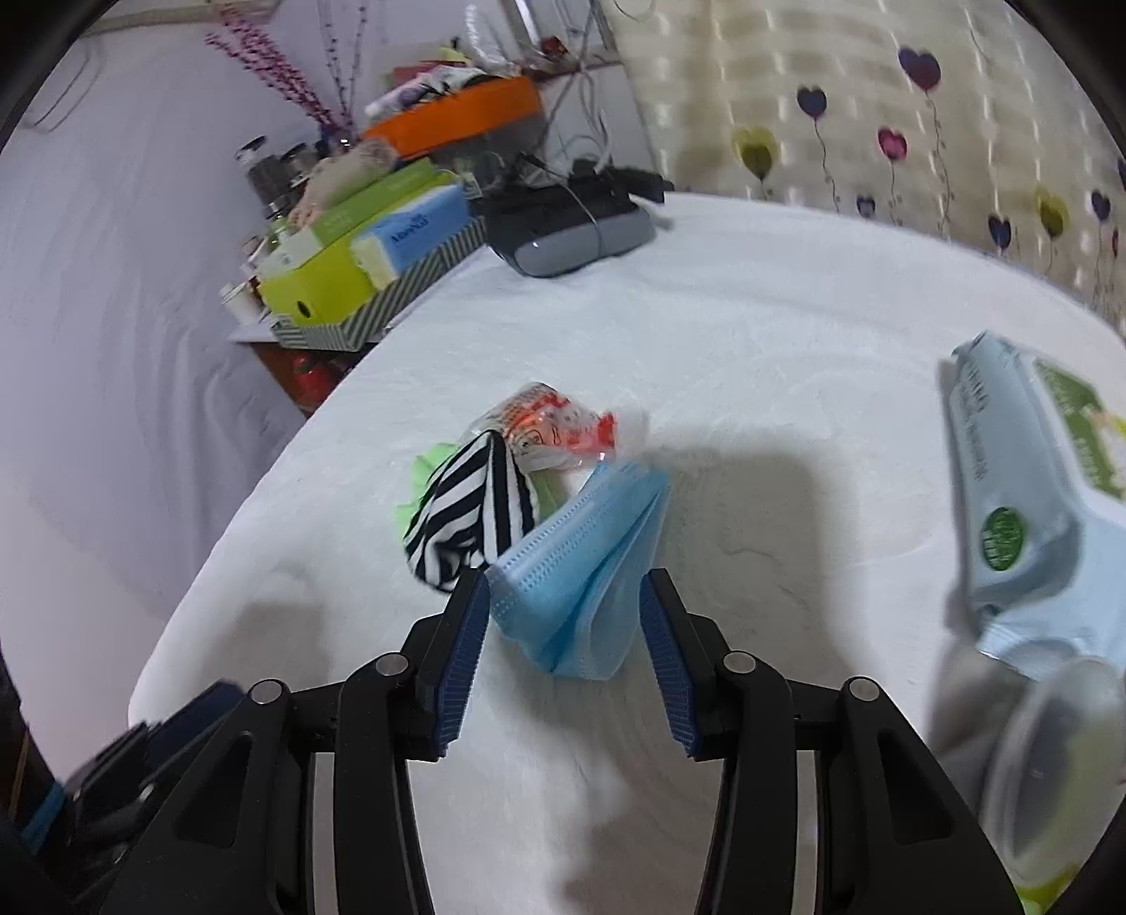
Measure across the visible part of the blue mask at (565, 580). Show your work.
True span: about 7.2 cm
Edge pixels: (544, 671), (592, 474)
Span in the image = sqrt((592 - 544)^2 + (671 - 474)^2) = 203 px
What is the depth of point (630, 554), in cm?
14.7
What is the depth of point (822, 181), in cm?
38.1
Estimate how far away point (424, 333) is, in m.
0.342
